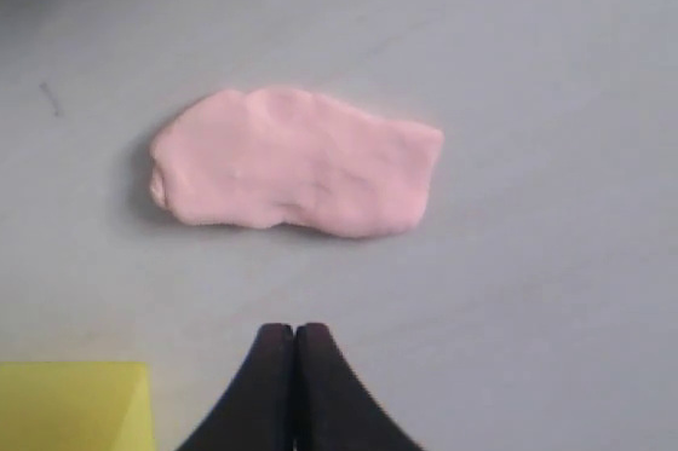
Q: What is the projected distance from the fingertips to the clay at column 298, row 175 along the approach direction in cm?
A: About 6.3 centimeters.
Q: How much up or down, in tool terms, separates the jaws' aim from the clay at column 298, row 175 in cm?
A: 2.1 centimeters up.
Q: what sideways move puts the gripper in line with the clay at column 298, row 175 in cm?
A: 0.2 centimeters right.
